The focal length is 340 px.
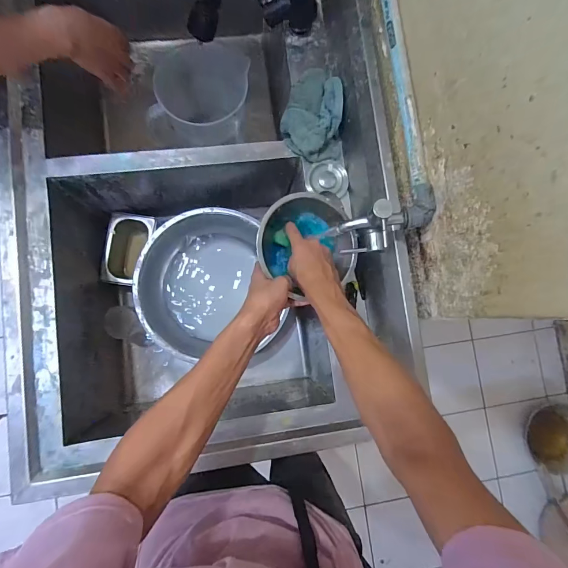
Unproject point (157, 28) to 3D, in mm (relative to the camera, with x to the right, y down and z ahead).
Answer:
(-335, -675, 906)

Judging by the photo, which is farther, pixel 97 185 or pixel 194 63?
pixel 194 63

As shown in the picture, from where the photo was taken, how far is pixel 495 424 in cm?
159.1

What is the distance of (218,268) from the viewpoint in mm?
1023

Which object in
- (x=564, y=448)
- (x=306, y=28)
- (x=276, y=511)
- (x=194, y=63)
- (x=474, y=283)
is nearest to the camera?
(x=474, y=283)

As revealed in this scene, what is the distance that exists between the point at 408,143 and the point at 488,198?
0.544ft

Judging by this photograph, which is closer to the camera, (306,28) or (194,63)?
(306,28)

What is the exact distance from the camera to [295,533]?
47.0cm

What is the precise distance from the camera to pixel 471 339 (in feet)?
5.36

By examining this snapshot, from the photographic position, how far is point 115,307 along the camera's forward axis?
850 mm

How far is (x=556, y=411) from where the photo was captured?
1.63 meters

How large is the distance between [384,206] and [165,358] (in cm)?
76.6

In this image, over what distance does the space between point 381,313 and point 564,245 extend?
1.094ft

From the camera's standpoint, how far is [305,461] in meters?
0.80

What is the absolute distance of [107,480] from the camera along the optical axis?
13.18 inches

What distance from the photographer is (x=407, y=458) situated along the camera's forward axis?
0.33m

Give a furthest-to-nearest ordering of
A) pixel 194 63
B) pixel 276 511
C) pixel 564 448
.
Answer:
pixel 564 448
pixel 194 63
pixel 276 511

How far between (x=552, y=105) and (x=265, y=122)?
89.0cm

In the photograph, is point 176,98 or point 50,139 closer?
point 50,139

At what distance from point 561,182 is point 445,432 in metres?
0.25

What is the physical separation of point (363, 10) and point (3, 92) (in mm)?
666

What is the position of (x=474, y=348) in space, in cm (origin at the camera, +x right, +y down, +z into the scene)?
(90.6, 30.6, 162.9)

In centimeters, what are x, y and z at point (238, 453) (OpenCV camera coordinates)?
(-8.1, 30.3, 61.3)
